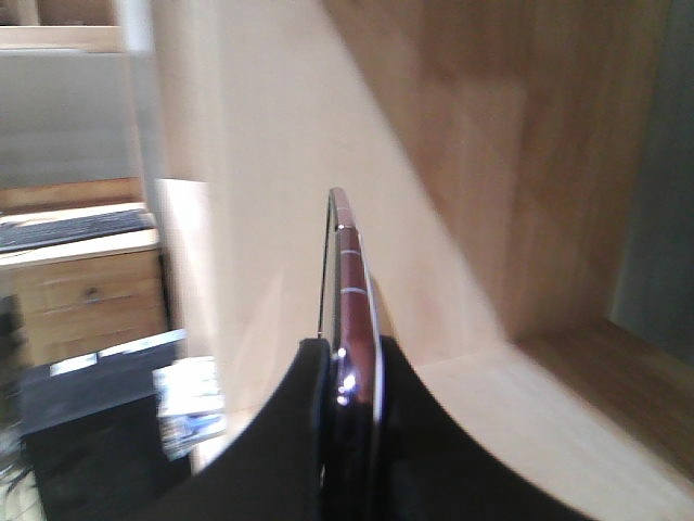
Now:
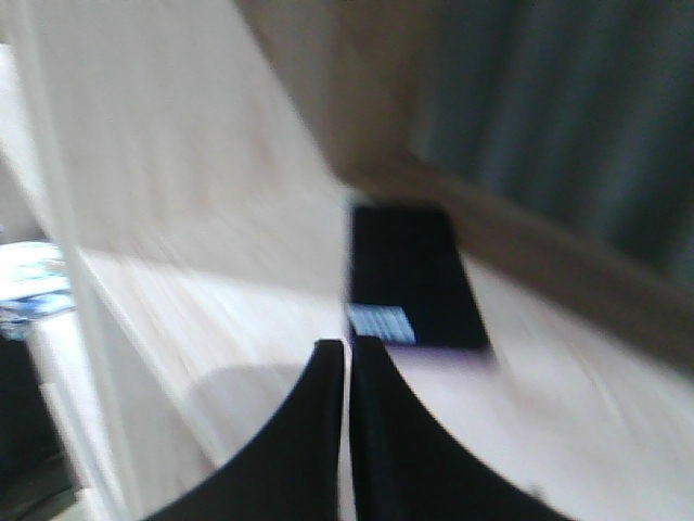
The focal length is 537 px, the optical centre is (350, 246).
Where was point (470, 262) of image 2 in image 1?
out of view
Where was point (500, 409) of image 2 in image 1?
out of view
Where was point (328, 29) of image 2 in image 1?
[508, 182]
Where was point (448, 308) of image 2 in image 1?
out of view
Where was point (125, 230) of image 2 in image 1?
hidden
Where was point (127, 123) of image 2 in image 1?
[284, 285]
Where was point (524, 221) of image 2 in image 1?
out of view
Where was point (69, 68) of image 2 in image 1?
[234, 235]
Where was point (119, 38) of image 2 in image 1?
[285, 204]
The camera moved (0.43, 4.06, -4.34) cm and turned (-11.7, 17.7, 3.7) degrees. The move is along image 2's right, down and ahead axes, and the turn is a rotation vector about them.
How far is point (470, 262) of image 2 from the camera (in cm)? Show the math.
In image 1: out of view, so can't triangulate
Estimated depth ≈ 35.9 cm
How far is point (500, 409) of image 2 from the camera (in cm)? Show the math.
In image 1: out of view, so can't triangulate
Estimated depth ≈ 25.1 cm
